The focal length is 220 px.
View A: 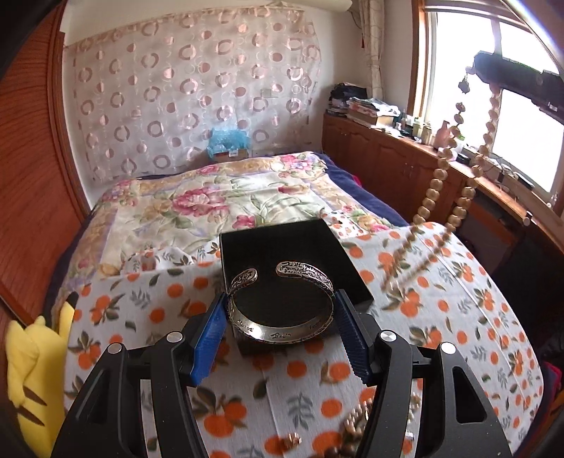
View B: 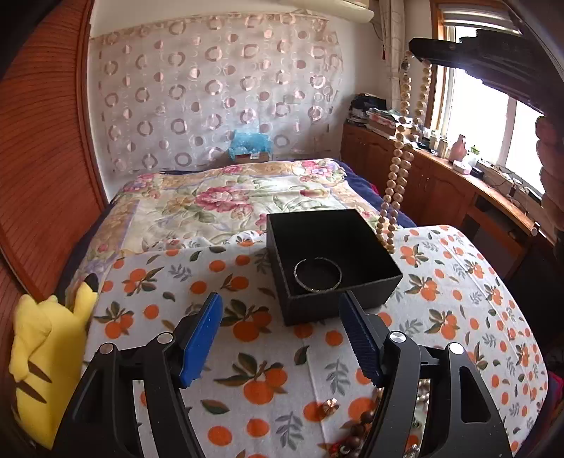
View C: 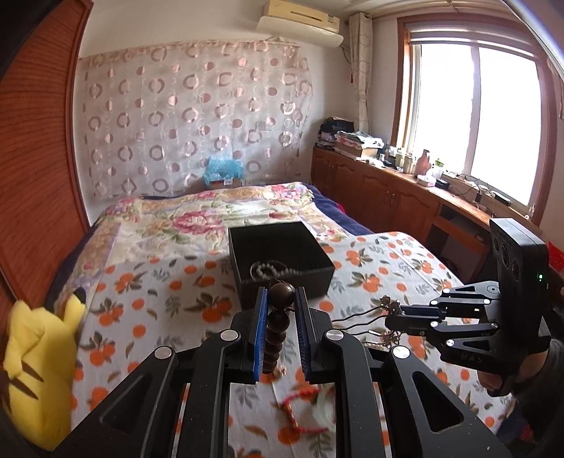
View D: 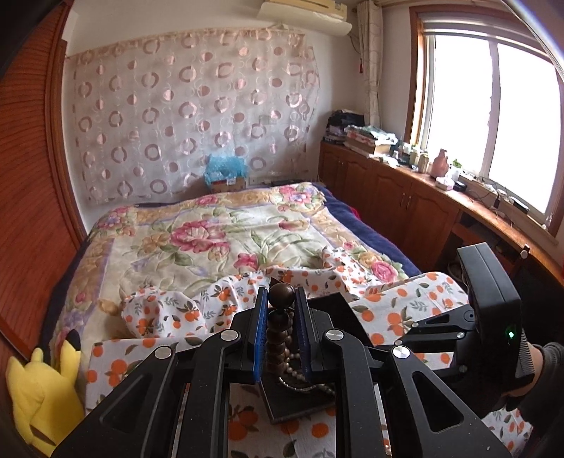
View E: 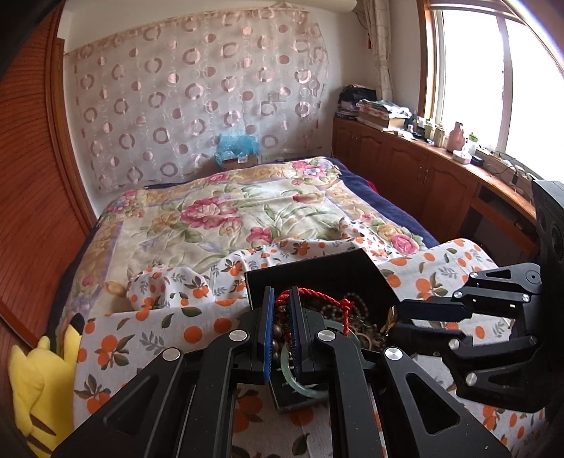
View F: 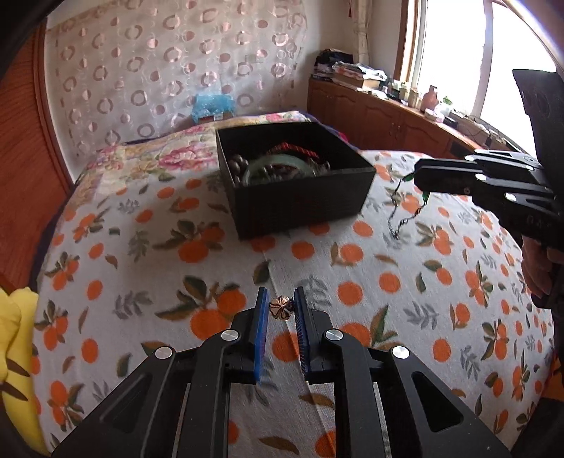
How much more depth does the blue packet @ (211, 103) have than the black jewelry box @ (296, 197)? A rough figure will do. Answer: approximately 5 ft
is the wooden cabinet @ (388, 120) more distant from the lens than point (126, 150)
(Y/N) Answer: Y
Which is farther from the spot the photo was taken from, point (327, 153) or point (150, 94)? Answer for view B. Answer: point (327, 153)
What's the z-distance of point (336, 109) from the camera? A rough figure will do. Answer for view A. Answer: approximately 6 ft
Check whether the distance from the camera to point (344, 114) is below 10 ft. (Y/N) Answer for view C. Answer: Y
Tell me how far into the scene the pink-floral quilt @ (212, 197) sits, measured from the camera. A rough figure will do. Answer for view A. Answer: approximately 3 ft
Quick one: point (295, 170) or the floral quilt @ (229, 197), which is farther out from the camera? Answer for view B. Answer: point (295, 170)
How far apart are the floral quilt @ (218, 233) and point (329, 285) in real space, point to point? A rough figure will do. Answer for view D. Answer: approximately 2 ft
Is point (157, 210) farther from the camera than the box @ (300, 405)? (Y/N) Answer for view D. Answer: Y
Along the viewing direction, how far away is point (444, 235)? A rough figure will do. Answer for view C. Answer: approximately 4 ft
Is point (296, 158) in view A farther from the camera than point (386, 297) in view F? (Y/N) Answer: Y
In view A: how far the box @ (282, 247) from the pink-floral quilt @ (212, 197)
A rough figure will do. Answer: approximately 3 ft
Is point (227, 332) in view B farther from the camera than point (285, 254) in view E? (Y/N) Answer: N
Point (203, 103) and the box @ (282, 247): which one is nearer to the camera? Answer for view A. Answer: the box @ (282, 247)
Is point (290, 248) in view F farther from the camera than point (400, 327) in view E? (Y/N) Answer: Y
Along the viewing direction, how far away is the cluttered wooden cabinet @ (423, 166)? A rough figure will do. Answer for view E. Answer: approximately 4 ft
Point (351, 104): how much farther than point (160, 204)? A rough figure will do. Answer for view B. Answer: approximately 3 ft
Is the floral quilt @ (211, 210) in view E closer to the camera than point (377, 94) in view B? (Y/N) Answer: Y
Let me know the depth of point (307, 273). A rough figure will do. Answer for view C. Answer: approximately 1 ft
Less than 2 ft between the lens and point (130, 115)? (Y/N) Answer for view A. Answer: N
